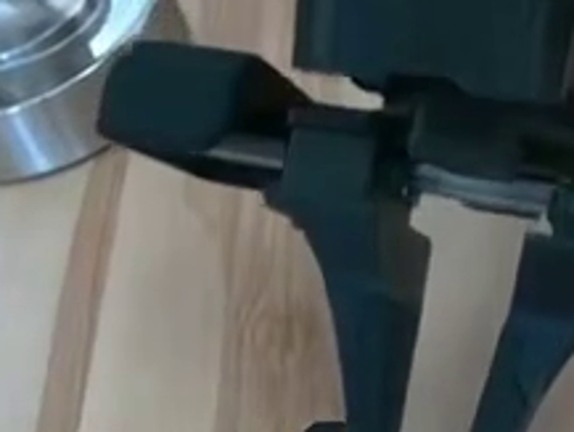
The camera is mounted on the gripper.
Operator: I'd like to know which is nearer the camera: the surface at (x=572, y=253) or the surface at (x=276, y=144).
Robot: The surface at (x=572, y=253)
Operator: camera to the surface at (x=88, y=375) distance pls
Round it.
Robot: About 28 centimeters
Operator: Can you tell me whether the surface at (x=427, y=6) or the surface at (x=432, y=308) is closer to the camera?
Robot: The surface at (x=427, y=6)
Operator: Could you check which is nearer to the camera, the surface at (x=353, y=239) or the surface at (x=265, y=276)?
Robot: The surface at (x=353, y=239)
Operator: how far apart the surface at (x=265, y=276) and the surface at (x=427, y=6)
Round it.
Robot: About 16 centimeters
